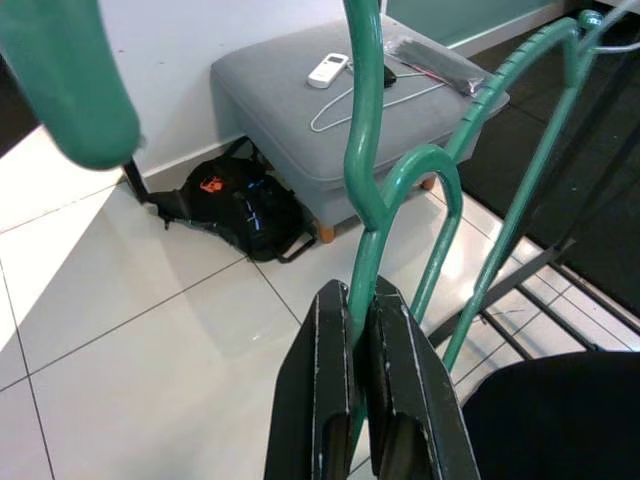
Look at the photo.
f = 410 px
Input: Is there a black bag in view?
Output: yes
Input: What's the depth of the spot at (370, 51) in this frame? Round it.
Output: 7 centimetres
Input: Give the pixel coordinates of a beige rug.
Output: can't see any beige rug
